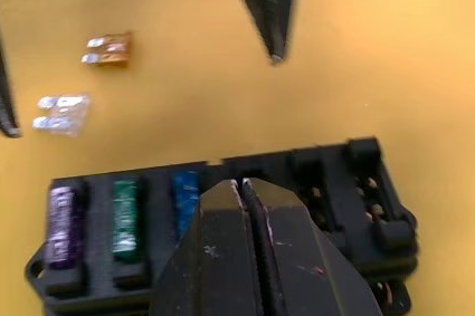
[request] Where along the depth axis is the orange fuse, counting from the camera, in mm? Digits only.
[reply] 173
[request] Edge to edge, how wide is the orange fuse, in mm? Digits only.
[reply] 18
